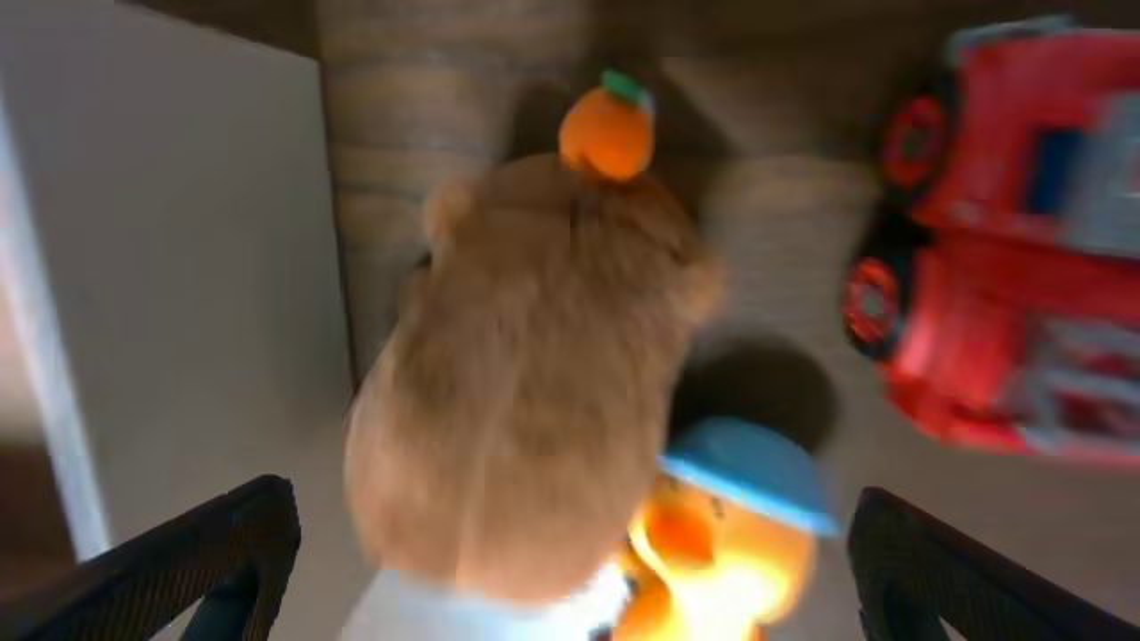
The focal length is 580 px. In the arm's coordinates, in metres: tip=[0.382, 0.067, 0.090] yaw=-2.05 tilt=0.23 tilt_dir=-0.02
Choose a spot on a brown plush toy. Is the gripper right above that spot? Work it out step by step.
Brown plush toy: pixel (533, 373)
Where the gripper would land: (575, 467)
Offset right in the image ≈ -0.008 m
Offset up in the image ≈ 0.018 m
Image right, in the arm's axes = (cos(yaw), sin(yaw)) = (cos(-2.05), sin(-2.05)) = (-0.461, -0.887)
Image up, in the arm's axes = (-sin(yaw), cos(yaw)) = (0.887, -0.461)
Move = offset right × image right + offset up × image up = -0.008 × (-0.461, -0.887) + 0.018 × (0.887, -0.461) = (0.020, -0.001) m
Goal = tip + move = (0.382, 0.067) + (0.020, -0.001) = (0.402, 0.066) m
Length of the move = √(0.020² + (-0.001)²) = 0.02002 m
Lined up (within 0.02 m)? 0.02002 ≥ 0.02, so no
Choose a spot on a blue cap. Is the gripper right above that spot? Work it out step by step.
Blue cap: pixel (750, 467)
Where the gripper would land: (575, 467)
Offset right in the image ≈ 0.044 m
Offset up in the image ≈ -0.018 m
Image right, in the arm's axes = (cos(yaw), sin(yaw)) = (cos(-2.05), sin(-2.05)) = (-0.461, -0.887)
Image up, in the arm's axes = (-sin(yaw), cos(yaw)) = (0.887, -0.461)
Move = offset right × image right + offset up × image up = 0.044 × (-0.461, -0.887) + (-0.018) × (0.887, -0.461) = (-0.036, -0.031) m
Goal = tip + move = (0.382, 0.067) + (-0.036, -0.031) = (0.346, 0.036) m
Length of the move = √((-0.036)² + (-0.031)²) = 0.048 m
Lined up (within 0.02 m)? 0.048 ≥ 0.02, so no
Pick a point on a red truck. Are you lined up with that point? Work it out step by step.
Red truck: pixel (1016, 305)
Where the gripper would land: (575, 467)
Offset right in the image ≈ 0.090 m
Offset up in the image ≈ 0.031 m
Image right, in the arm's axes = (cos(yaw), sin(yaw)) = (cos(-2.05), sin(-2.05)) = (-0.461, -0.887)
Image up, in the arm's axes = (-sin(yaw), cos(yaw)) = (0.887, -0.461)
Move = offset right × image right + offset up × image up = 0.090 × (-0.461, -0.887) + 0.031 × (0.887, -0.461) = (-0.014, -0.094) m
Goal = tip + move = (0.382, 0.067) + (-0.014, -0.094) = (0.368, -0.027) m
Length of the move = √((-0.014)² + (-0.094)²) = 0.095 m
Lined up (within 0.02 m)? 0.095 ≥ 0.02, so no
